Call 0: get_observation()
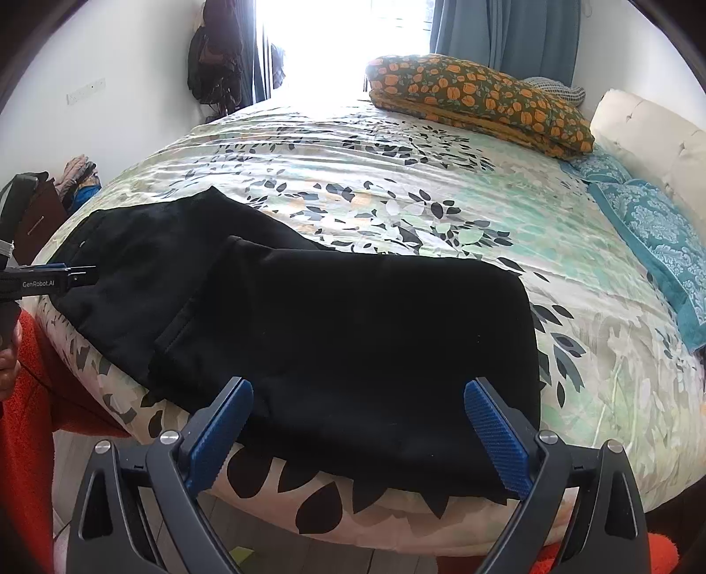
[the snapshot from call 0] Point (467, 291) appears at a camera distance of 181 millimetres.
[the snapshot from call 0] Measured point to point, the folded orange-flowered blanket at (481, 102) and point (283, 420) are 1096 millimetres apart.
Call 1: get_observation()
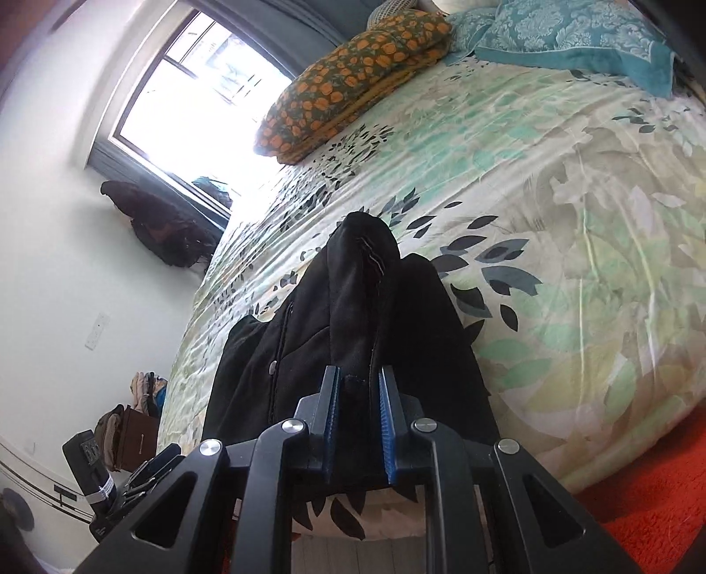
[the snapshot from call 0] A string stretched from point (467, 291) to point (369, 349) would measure 79 millimetres.
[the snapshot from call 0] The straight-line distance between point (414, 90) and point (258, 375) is 1050 millimetres.
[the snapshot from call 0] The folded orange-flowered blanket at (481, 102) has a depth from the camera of 707 millimetres.
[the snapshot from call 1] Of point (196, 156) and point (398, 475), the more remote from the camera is point (196, 156).
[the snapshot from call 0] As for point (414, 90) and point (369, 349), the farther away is point (414, 90).
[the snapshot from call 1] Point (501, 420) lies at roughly 145 millimetres from the camera.
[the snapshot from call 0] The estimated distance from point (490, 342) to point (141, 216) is 423 millimetres.
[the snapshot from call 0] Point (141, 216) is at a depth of 269 millimetres.
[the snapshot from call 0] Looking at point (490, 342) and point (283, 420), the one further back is point (490, 342).
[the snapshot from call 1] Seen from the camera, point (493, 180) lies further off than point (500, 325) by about 76 millimetres.
